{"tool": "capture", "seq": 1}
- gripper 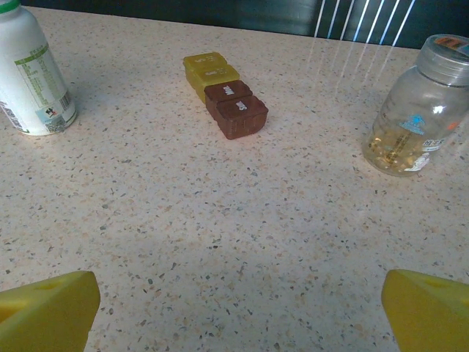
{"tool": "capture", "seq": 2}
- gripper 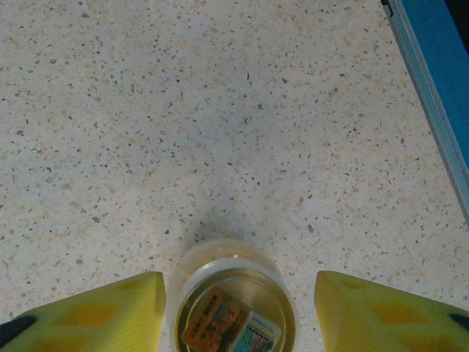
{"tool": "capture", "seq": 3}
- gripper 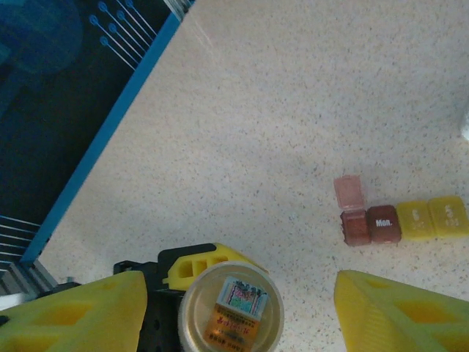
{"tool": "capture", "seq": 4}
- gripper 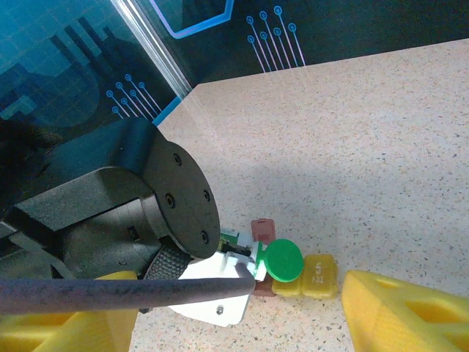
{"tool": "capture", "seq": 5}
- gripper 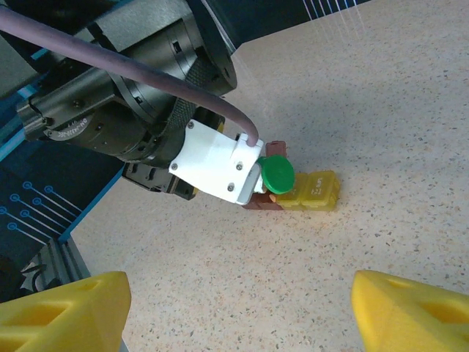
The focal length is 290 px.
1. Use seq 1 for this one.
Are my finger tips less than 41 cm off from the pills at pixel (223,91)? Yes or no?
yes
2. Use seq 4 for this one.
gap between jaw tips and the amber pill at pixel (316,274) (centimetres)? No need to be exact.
20 cm
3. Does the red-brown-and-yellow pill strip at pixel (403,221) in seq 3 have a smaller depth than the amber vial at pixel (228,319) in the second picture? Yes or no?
no
